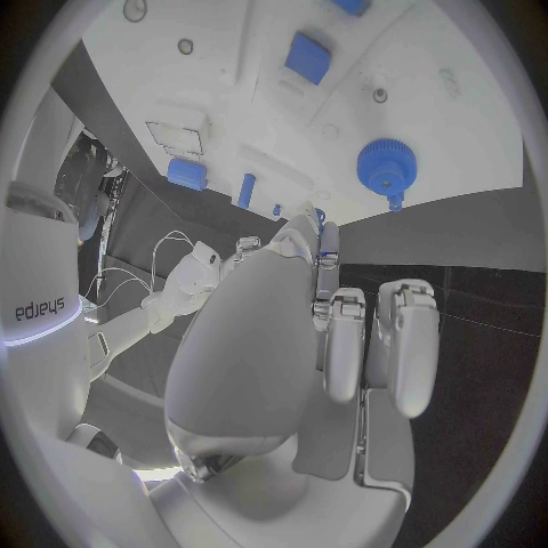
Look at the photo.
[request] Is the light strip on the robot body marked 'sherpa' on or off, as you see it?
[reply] The light strip is on.
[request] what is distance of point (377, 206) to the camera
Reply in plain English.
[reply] The picture puts point (377, 206) at a depth of 19.6 cm.
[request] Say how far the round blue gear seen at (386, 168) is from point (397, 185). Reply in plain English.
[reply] A string stretched from the round blue gear seen at (386, 168) to point (397, 185) would measure 2.1 cm.
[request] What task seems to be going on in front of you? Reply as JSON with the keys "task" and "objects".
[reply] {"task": "handling or assembling parts on a tabletop", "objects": ["gear", "blocks", "pegs"]}
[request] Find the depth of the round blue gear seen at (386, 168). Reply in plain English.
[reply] The range from the camera to the round blue gear seen at (386, 168) is 10.8 cm.
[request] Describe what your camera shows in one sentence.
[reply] A robot hand reaches toward a white table holding blue parts, with a white robot body and another arm visible on the left.
